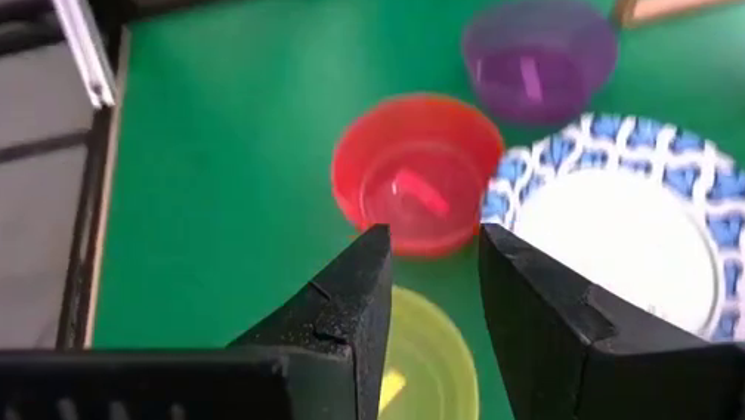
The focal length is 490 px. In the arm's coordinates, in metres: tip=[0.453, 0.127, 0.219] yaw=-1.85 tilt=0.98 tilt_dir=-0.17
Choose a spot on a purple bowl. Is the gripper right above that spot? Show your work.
Purple bowl: at (538, 45)
Where the gripper would land: (478, 408)
Gap right in the picture ≈ 0.078 m
Gap up in the picture ≈ 0.283 m
Picture right, in the arm's axes = (cos(yaw), sin(yaw)) = (cos(-1.85), sin(-1.85)) = (-0.276, -0.961)
Picture up, in the arm's axes = (-sin(yaw), cos(yaw)) = (0.961, -0.276)
Move = gap right × picture right + gap up × picture up = 0.078 × (-0.276, -0.961) + 0.283 × (0.961, -0.276) = (0.250, -0.153) m
Goal = tip + move = (0.453, 0.127) + (0.250, -0.153) = (0.703, -0.026) m
Length of the move = √(0.250² + (-0.153)²) = 0.293 m
Lined up (within 0.02 m)? 0.293 ≥ 0.02, so no
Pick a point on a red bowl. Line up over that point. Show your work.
Red bowl: at (417, 154)
Where the gripper would land: (478, 408)
Gap right in the picture ≈ -0.030 m
Gap up in the picture ≈ 0.179 m
Picture right, in the arm's axes = (cos(yaw), sin(yaw)) = (cos(-1.85), sin(-1.85)) = (-0.276, -0.961)
Picture up, in the arm's axes = (-sin(yaw), cos(yaw)) = (0.961, -0.276)
Move = gap right × picture right + gap up × picture up = -0.030 × (-0.276, -0.961) + 0.179 × (0.961, -0.276) = (0.180, -0.021) m
Goal = tip + move = (0.453, 0.127) + (0.180, -0.021) = (0.633, 0.106) m
Length of the move = √(0.180² + (-0.021)²) = 0.181 m
Already lined up (within 0.02 m)? 0.181 ≥ 0.02, so no
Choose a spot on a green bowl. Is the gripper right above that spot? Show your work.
Green bowl: at (429, 407)
Where the gripper would land: (478, 408)
Gap right in the picture ≈ -0.029 m
Gap up in the picture ≈ 0.002 m
Picture right, in the arm's axes = (cos(yaw), sin(yaw)) = (cos(-1.85), sin(-1.85)) = (-0.276, -0.961)
Picture up, in the arm's axes = (-sin(yaw), cos(yaw)) = (0.961, -0.276)
Move = gap right × picture right + gap up × picture up = -0.029 × (-0.276, -0.961) + 0.002 × (0.961, -0.276) = (0.010, 0.027) m
Goal = tip + move = (0.453, 0.127) + (0.010, 0.027) = (0.463, 0.154) m
Length of the move = √(0.010² + 0.027²) = 0.029 m
Lined up (within 0.02 m)? 0.029 ≥ 0.02, so no
